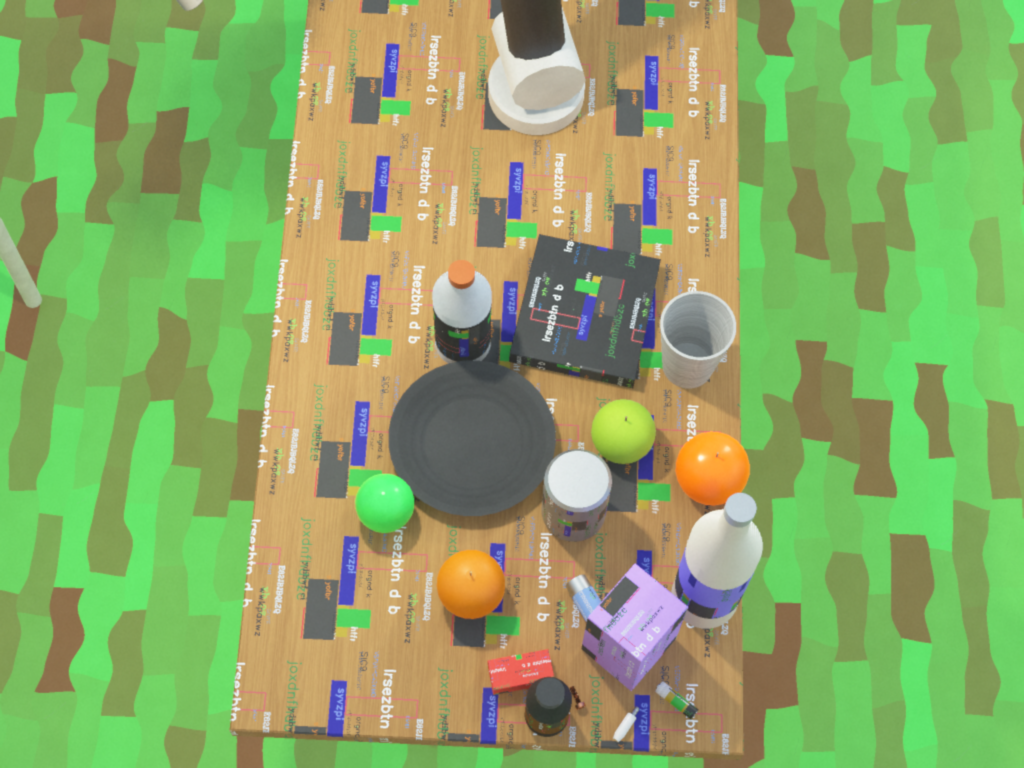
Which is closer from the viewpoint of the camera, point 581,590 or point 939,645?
point 581,590

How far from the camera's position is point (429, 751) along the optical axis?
105.26 inches

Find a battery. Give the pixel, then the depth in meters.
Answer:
(583, 595), 1.975 meters

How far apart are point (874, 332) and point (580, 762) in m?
0.878

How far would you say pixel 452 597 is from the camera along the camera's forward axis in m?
1.937

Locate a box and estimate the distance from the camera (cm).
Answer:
[519, 671], 194.3 cm

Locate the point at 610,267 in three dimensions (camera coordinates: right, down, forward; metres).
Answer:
(0.119, -0.141, 2.139)

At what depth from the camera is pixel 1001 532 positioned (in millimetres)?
2828

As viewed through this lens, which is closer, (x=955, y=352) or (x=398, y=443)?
(x=398, y=443)

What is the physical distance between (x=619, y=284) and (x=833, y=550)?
87.0cm

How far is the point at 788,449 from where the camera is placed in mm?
2878

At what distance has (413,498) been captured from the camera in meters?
2.003

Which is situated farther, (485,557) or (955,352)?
(955,352)

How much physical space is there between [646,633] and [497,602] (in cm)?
18.7

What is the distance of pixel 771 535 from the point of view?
111.00 inches

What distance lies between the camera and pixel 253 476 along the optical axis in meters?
2.844

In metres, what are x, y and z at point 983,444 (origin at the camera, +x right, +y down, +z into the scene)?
(0.769, 0.099, 2.888)

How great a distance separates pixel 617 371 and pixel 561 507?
0.225m

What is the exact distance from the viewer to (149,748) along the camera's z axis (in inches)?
105.04
